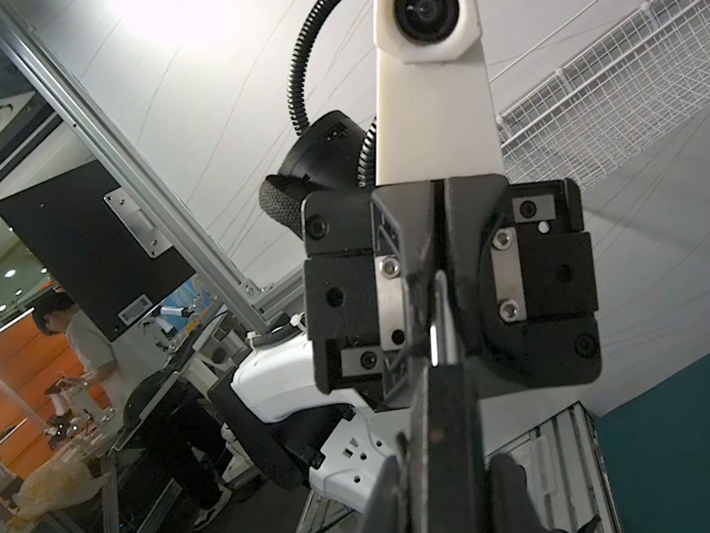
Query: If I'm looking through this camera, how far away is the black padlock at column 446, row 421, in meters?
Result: 0.089 m
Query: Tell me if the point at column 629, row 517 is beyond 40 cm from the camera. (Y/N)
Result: Y
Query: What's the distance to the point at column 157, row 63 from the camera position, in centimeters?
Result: 71.1 cm
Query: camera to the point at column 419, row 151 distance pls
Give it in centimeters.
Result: 18.9 cm
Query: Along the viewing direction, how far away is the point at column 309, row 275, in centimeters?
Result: 19.5 cm
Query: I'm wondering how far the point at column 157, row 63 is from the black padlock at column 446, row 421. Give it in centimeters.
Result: 73.0 cm
